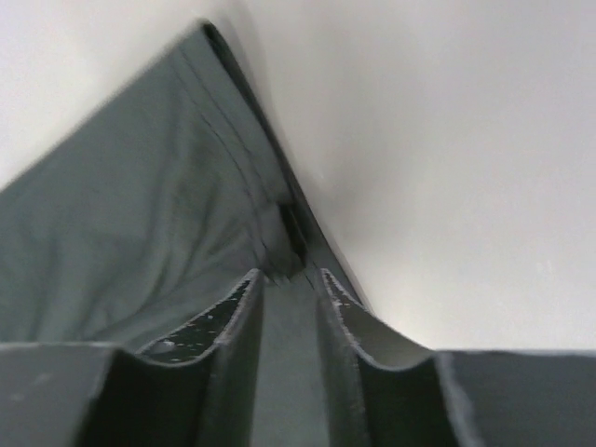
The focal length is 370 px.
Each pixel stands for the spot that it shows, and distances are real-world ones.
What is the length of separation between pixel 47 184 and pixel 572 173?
24.8 cm

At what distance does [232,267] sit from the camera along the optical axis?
7.15 inches

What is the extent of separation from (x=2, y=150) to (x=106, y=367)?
0.234 metres

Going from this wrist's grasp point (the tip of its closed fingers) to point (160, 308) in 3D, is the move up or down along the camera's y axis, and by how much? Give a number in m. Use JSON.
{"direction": "down", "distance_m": 0.025}

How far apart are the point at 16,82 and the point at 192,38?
0.108 m

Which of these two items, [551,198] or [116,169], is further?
[116,169]

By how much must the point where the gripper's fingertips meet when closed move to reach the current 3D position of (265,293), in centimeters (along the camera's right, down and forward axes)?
(-1.2, 1.3, 3.2)

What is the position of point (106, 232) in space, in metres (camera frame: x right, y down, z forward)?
(-0.103, 0.003, 0.196)

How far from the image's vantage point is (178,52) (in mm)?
157

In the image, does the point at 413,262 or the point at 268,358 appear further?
the point at 268,358

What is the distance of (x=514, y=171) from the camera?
13.8cm

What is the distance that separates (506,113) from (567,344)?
99 millimetres

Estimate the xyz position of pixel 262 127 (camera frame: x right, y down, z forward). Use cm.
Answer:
(-1.5, -4.3, 15.7)

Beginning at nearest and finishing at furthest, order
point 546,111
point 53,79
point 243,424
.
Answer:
point 243,424 < point 546,111 < point 53,79

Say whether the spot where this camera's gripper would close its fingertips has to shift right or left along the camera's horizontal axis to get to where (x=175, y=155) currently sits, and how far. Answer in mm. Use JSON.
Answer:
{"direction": "left", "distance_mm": 54}

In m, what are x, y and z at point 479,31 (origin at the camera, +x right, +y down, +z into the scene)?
(0.065, -0.070, 0.129)

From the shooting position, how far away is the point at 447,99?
0.137m

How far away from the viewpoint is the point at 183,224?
0.181 m

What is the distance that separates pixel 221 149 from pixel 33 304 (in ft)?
0.559

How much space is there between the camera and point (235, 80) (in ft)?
0.508

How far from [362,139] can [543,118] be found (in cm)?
6.5

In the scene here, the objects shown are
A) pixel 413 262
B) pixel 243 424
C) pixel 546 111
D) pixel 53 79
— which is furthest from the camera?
pixel 53 79

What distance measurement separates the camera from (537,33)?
0.125 m

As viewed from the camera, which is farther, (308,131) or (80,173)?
(80,173)

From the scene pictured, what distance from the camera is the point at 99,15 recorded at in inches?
6.51

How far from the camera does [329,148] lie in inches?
6.06

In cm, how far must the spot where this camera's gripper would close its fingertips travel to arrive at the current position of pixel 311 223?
2.8
